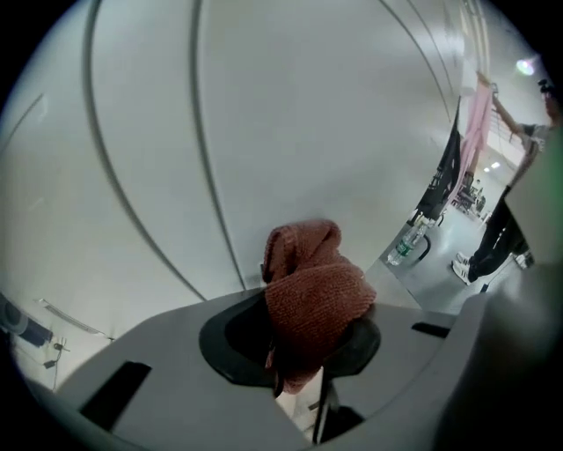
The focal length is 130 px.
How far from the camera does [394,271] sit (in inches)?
23.57

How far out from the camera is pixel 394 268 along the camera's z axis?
2.012ft

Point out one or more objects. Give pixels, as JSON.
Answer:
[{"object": "ceiling lamp", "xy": [526, 65]}]
